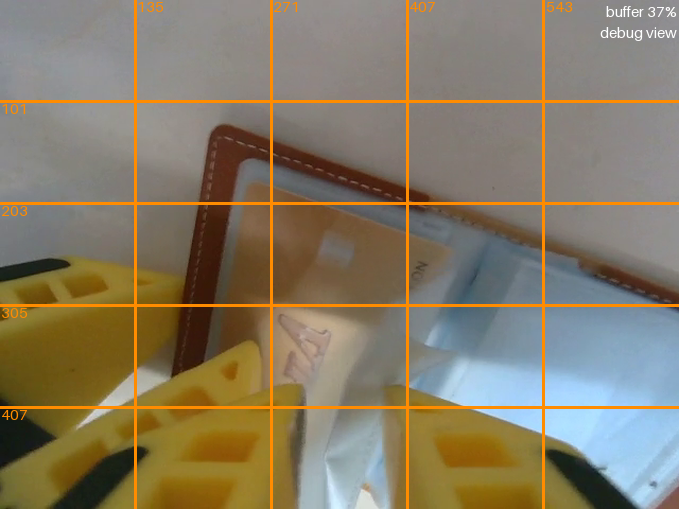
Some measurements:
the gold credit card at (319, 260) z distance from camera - 4.3 in
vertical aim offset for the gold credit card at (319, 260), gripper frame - 0.9 in up
